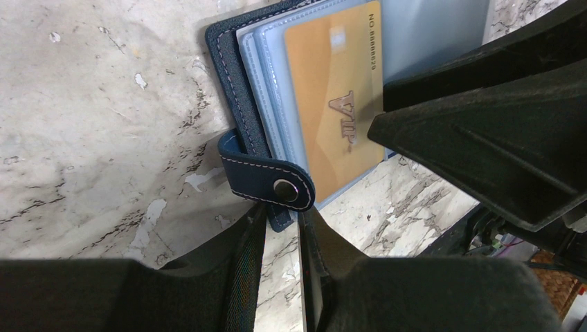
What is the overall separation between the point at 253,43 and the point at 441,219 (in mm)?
265

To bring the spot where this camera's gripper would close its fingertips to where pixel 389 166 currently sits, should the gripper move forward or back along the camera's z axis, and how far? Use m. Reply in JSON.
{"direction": "forward", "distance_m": 0.057}

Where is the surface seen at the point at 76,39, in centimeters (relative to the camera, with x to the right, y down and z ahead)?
(-6.4, -3.8, 8.6)

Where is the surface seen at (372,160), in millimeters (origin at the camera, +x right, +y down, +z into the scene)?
(44, -5, 172)

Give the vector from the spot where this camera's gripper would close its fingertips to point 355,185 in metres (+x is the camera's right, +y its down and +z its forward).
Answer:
(0.045, -0.009, 0.043)

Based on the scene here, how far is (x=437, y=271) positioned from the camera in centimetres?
3.3

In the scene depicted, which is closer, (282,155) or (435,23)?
(282,155)

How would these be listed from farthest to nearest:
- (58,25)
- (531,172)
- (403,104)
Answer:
(403,104) → (531,172) → (58,25)

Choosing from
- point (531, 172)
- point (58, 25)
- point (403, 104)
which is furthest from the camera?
point (403, 104)

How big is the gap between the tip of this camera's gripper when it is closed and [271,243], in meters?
0.03

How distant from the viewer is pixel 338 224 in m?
0.20

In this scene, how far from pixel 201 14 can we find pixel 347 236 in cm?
16.1

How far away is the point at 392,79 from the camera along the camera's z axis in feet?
0.52

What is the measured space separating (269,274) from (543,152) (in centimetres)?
14.3

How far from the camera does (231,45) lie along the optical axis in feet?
0.34

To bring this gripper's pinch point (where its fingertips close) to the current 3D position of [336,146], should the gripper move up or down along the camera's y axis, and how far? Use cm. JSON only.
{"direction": "up", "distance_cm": 3.0}

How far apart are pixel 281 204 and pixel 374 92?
0.265 feet

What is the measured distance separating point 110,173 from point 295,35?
3.30 inches

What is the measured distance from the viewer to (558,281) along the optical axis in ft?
2.04

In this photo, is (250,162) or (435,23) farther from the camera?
(435,23)

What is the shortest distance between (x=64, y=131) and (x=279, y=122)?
73 millimetres

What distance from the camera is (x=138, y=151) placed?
10.7cm

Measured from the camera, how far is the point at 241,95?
0.11m

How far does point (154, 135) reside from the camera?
10.9 centimetres

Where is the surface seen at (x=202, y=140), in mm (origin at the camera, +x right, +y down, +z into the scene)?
(-38, -12, 120)

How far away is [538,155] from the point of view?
116mm
